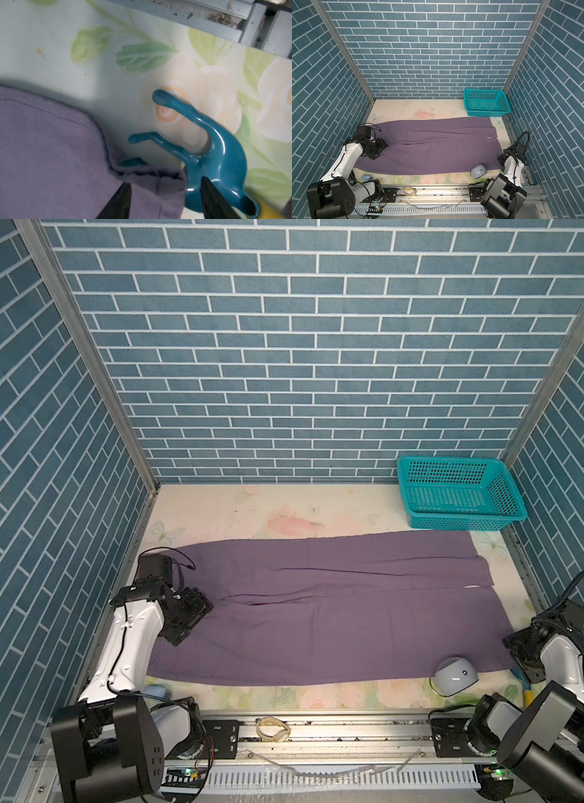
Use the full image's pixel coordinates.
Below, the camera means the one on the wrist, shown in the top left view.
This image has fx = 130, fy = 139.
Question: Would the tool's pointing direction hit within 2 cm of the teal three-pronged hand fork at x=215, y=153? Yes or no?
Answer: no

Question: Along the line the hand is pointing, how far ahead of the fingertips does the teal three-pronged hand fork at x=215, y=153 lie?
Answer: about 1.4 cm

